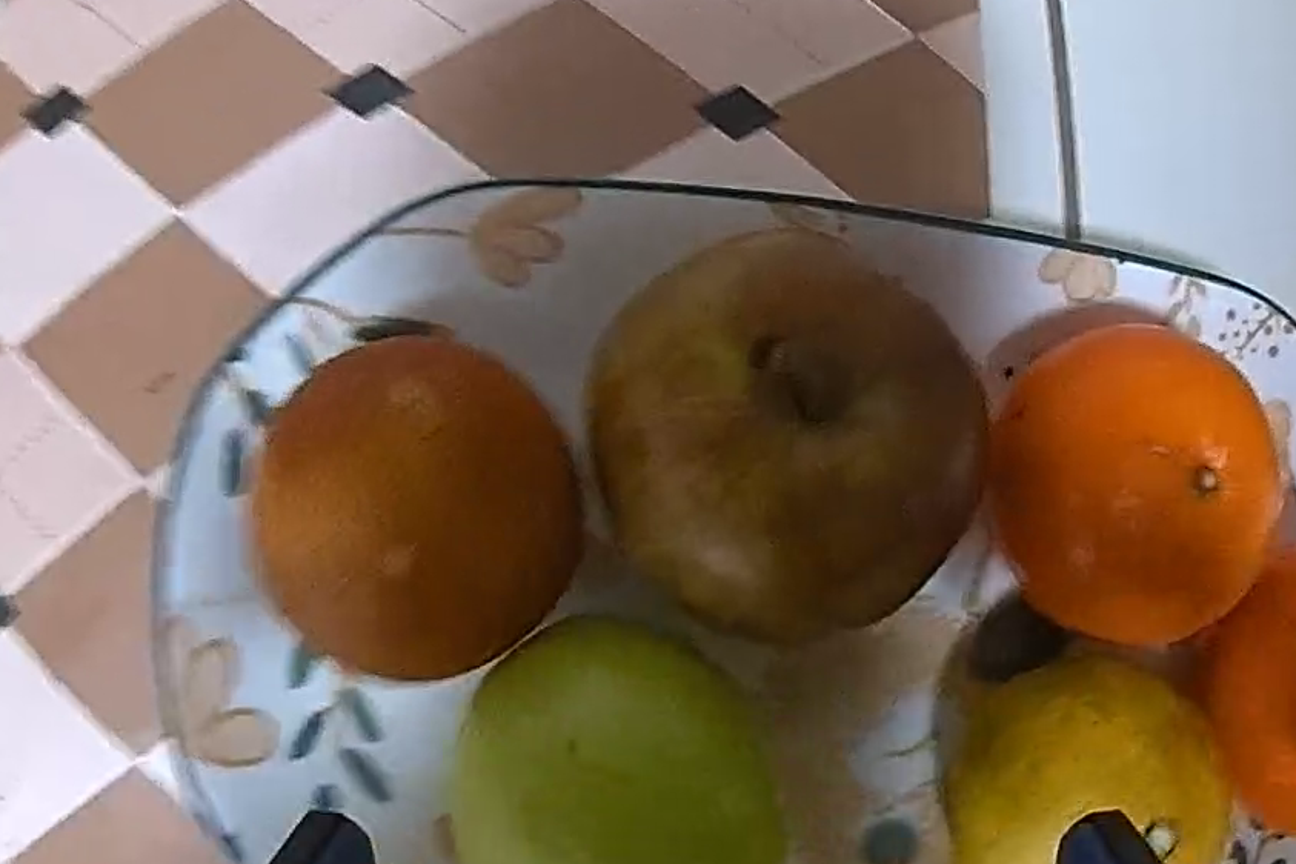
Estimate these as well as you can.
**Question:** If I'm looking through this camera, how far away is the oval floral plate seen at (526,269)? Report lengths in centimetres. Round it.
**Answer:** approximately 17 cm

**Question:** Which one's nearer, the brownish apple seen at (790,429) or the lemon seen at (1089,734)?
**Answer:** the brownish apple

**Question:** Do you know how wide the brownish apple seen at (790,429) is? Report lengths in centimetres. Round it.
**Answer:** approximately 6 cm

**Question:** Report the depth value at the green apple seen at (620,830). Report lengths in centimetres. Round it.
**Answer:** approximately 13 cm

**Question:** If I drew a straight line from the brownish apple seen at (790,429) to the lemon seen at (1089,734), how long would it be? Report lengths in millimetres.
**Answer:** approximately 76 mm

